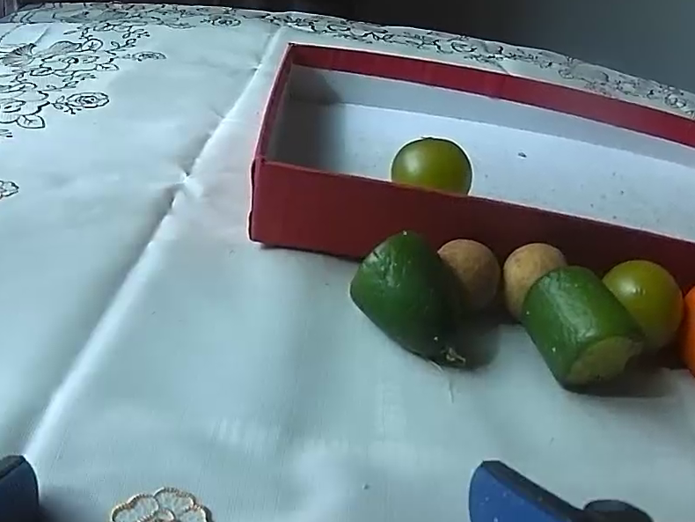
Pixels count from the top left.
Which is more close to camera, the dark green fruit @ [406, 292] or the red box?
=> the dark green fruit
What gripper opening do I need for the dark green fruit @ [406, 292]?
=> ~36 mm
Give me the range from the camera to the green tomato @ [436, 165].
=> ~253 mm
